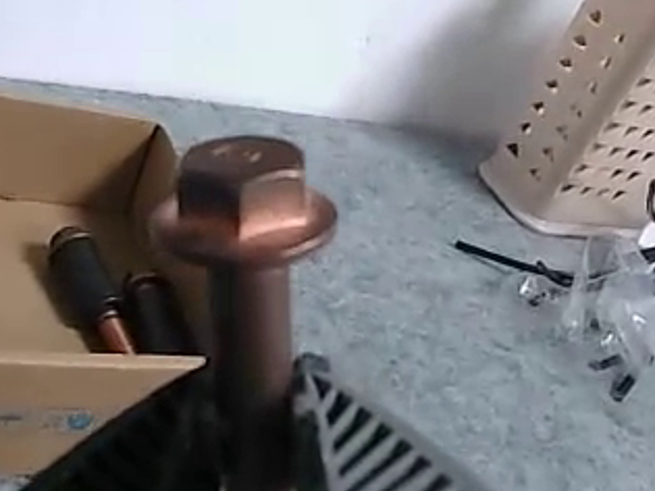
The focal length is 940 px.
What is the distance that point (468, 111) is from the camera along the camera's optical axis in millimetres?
734

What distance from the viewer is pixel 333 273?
1.657ft

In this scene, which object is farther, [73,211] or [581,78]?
[581,78]

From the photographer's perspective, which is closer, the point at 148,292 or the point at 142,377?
the point at 142,377

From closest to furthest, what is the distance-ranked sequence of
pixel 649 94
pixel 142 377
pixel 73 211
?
1. pixel 142 377
2. pixel 73 211
3. pixel 649 94

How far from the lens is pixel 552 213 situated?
66.5 centimetres

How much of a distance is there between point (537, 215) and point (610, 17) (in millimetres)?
138

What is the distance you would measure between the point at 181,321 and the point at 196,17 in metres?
0.269

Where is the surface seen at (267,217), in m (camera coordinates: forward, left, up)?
(0.110, 0.007, 0.003)

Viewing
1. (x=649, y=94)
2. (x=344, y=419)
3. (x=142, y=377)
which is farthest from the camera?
(x=649, y=94)

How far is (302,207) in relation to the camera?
114 millimetres

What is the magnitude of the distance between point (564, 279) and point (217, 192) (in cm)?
52.0

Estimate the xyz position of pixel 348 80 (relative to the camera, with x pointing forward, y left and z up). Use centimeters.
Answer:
(66.9, -1.5, 11.7)

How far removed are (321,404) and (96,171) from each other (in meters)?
0.358

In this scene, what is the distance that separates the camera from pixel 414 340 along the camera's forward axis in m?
0.487

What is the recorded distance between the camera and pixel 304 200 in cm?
11.5

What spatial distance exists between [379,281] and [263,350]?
1.317ft

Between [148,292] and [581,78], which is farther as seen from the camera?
[581,78]

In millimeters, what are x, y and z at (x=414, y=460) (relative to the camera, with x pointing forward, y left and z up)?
(108, -10, -25)

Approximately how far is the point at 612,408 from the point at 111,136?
299 mm

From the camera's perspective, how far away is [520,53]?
715 mm

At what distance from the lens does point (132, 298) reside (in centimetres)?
39.3

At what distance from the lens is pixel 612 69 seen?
0.618 metres
